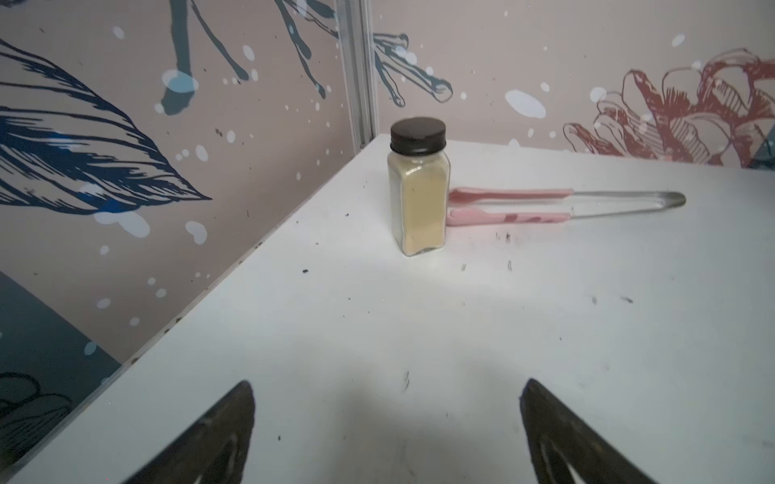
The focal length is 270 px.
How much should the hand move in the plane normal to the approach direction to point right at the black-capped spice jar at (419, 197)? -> right by 2.7 cm, then up by 1.6 cm
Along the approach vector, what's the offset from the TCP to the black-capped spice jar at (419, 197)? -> roughly 14.5 cm
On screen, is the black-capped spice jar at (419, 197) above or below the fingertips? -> above
